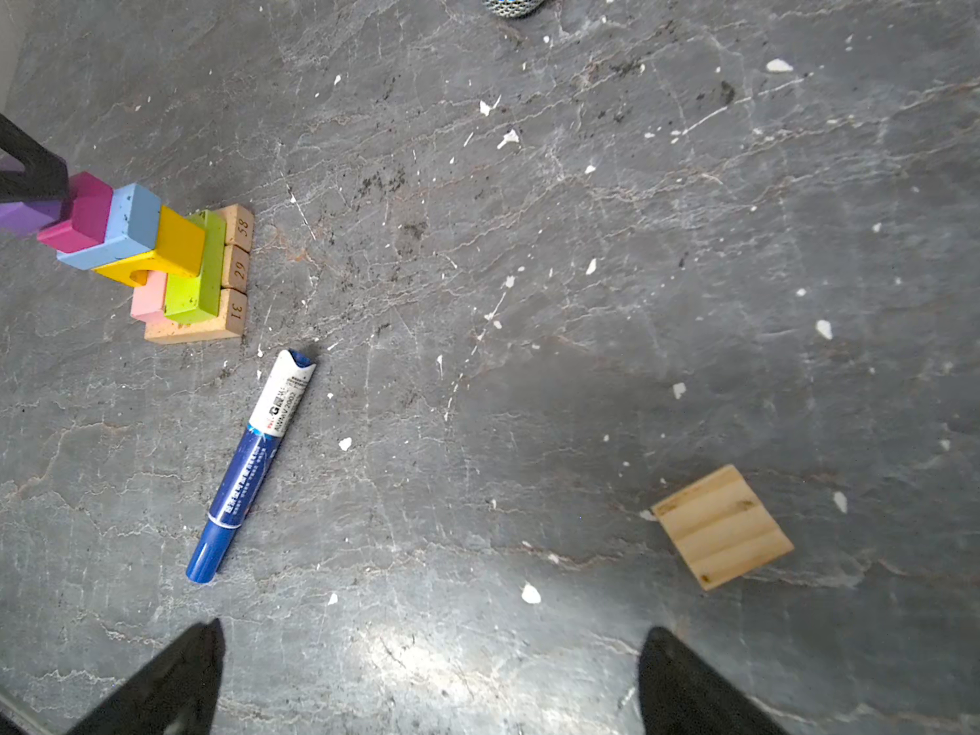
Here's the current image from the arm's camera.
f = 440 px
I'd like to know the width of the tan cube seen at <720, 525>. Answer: Close to 3.1cm.
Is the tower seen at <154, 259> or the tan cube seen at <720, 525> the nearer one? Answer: The closer one is the tan cube.
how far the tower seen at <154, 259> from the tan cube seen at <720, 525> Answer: 28.4cm or so.
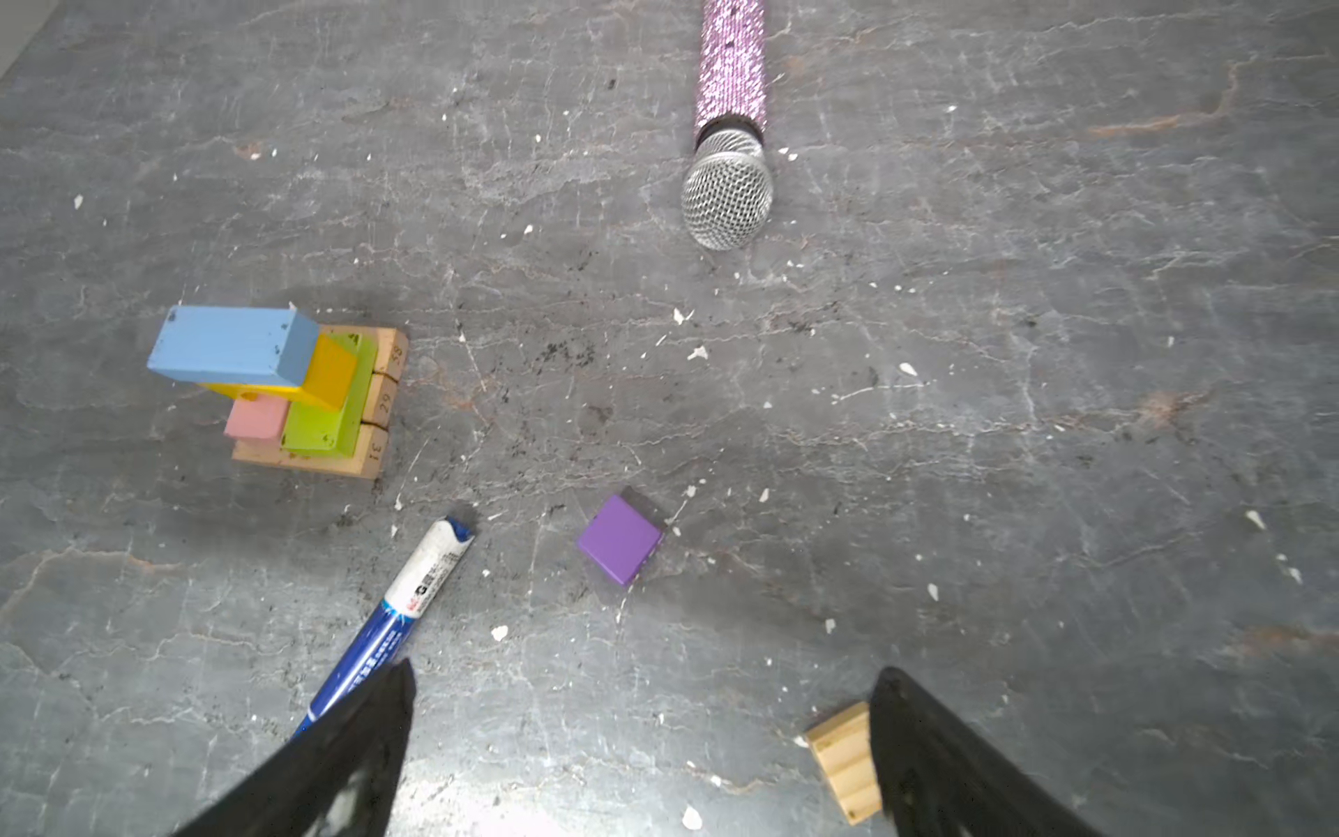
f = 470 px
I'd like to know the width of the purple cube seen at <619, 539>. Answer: Close to 3.0cm.
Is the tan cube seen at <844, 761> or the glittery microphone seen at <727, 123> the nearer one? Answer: The closer one is the tan cube.
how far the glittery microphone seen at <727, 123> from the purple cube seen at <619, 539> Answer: 21.6cm or so.
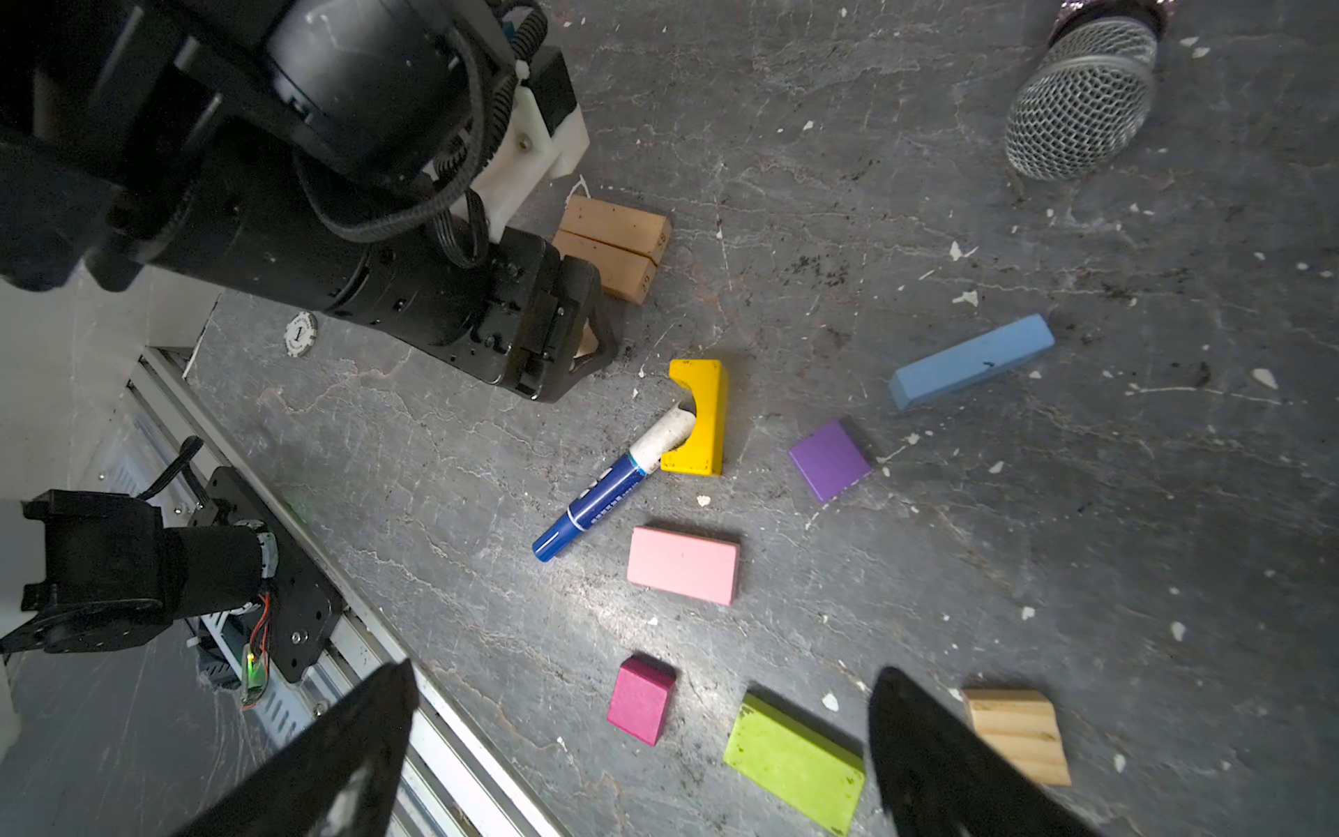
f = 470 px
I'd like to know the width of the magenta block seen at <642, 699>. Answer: Close to 3.1cm.
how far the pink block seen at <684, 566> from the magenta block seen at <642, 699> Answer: 7.1cm or so.
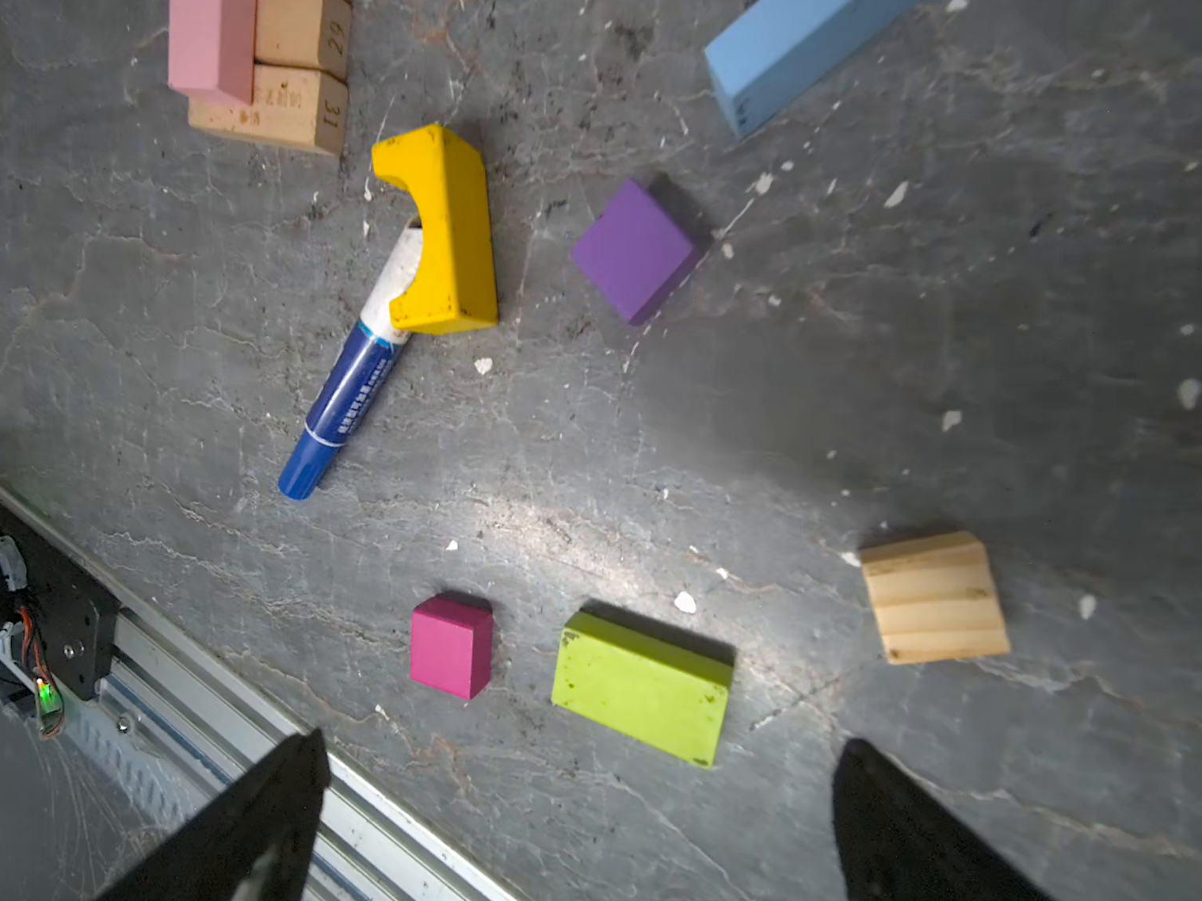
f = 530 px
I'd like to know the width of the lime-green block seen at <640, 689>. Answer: Close to 3.3cm.
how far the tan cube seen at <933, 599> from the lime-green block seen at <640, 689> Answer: 9.3cm or so.
